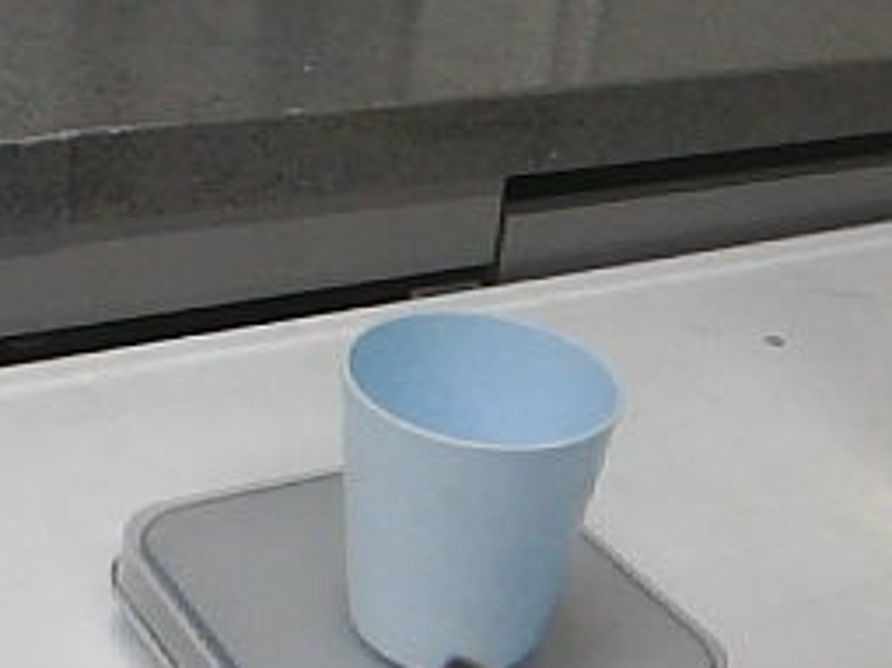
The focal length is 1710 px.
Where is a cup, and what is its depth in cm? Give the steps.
Location: (480, 414)
Endpoints: (344, 493), (589, 493)
Size in the image = 589 − 344 = 245 px
Actual size ≈ 6.5 cm
Depth = focal length × actual size ÷ size in the image = 1710 × 6.5 ÷ 245 = 45.4 cm
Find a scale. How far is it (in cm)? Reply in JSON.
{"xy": [225, 578], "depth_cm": 50.2}
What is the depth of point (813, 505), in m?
0.649
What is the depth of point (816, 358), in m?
0.767
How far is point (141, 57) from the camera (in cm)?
72.2
